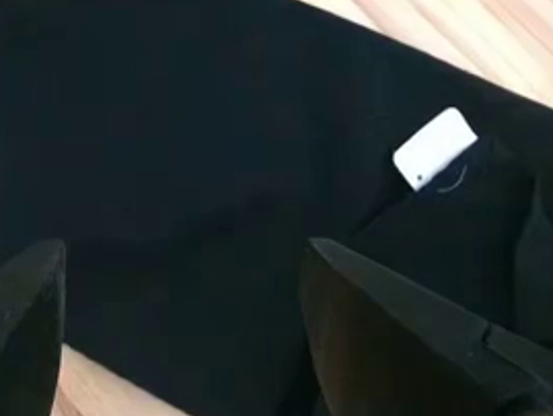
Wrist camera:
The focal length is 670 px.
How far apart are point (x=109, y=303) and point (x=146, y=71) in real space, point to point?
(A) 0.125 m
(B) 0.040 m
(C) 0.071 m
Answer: A
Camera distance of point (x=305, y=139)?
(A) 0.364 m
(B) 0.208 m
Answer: A
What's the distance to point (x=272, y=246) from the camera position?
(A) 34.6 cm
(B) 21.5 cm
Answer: A
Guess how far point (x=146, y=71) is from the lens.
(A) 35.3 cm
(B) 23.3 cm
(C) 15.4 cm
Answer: A
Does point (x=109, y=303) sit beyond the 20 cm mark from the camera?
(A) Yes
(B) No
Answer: A
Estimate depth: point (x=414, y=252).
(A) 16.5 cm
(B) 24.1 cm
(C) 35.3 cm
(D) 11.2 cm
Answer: C
